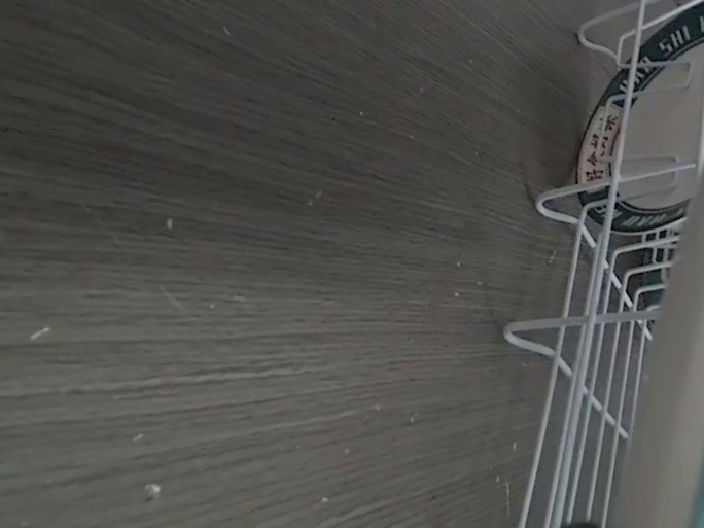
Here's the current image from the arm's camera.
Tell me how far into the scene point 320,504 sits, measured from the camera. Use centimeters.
28.4 cm

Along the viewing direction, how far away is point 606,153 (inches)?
17.6 in

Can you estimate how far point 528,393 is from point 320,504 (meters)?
0.164 m

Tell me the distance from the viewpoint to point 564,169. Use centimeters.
45.3 cm

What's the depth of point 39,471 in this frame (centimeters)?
21.6 cm

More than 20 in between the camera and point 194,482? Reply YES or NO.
NO

